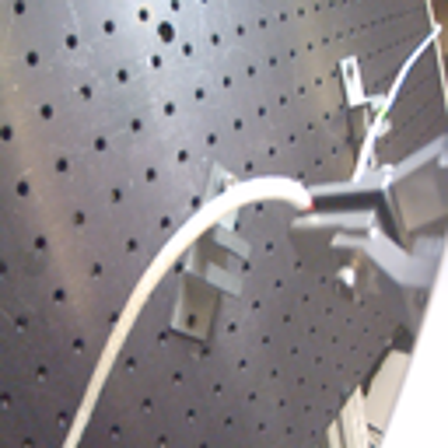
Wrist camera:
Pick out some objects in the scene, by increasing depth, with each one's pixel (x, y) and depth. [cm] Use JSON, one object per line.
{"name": "metal bracket", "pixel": [204, 274], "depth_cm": 21.5}
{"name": "metal bracket", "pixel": [362, 106], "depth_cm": 32.1}

